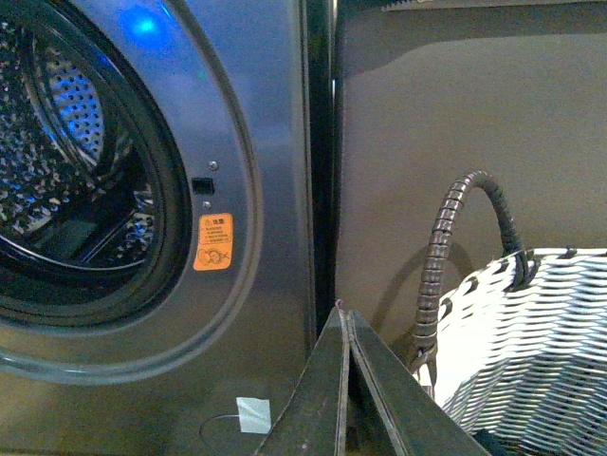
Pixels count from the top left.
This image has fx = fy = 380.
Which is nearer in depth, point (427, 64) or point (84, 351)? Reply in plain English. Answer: For point (427, 64) versus point (84, 351), closer to the camera is point (427, 64).
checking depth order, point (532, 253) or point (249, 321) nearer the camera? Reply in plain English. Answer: Between point (532, 253) and point (249, 321), the one that comes first in depth is point (532, 253).
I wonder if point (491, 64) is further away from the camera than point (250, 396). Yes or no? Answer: no
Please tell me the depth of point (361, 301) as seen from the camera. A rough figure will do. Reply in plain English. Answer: Point (361, 301) has a depth from the camera of 0.40 m.
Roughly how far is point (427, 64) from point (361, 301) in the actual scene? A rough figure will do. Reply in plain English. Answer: The distance from point (427, 64) to point (361, 301) is 0.23 m.
